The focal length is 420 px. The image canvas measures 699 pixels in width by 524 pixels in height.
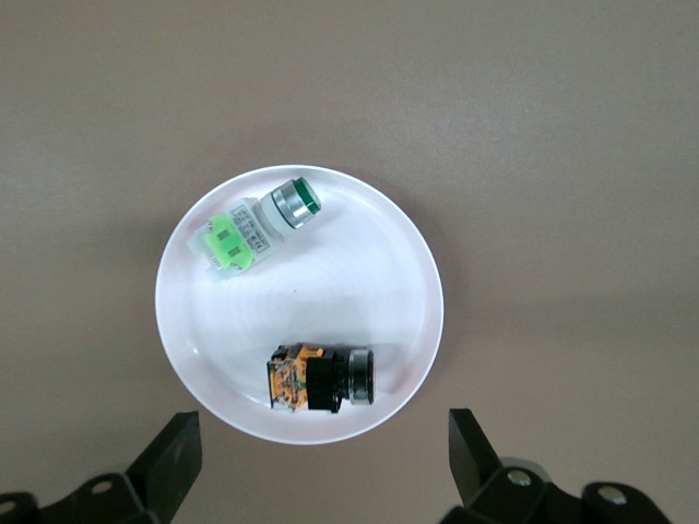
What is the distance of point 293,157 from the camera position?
0.269 m

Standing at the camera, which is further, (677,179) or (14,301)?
(14,301)

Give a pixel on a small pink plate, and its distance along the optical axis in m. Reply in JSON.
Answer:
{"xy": [422, 273], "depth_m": 0.269}

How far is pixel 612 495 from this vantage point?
0.306ft

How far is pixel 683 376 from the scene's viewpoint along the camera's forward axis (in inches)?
11.10

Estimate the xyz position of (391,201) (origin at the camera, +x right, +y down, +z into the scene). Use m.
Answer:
(0.025, -0.040, 0.271)

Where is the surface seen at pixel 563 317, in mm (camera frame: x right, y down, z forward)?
(140, 35, 279)

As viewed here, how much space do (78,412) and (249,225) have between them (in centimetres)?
20.5

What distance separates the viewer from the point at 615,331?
10.96 inches

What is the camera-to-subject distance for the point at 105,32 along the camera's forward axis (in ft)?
0.853

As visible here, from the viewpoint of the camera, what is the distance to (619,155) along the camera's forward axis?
0.258 metres

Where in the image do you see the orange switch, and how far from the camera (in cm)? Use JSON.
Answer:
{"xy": [321, 378], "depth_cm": 26.3}

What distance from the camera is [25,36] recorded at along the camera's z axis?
263mm

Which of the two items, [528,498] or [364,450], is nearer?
[528,498]

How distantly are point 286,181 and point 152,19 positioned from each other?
0.129 meters

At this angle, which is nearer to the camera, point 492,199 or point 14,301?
point 492,199

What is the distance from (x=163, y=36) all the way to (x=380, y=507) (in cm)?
35.4

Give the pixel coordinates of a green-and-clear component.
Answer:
(255, 226)

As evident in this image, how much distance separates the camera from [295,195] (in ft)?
0.808
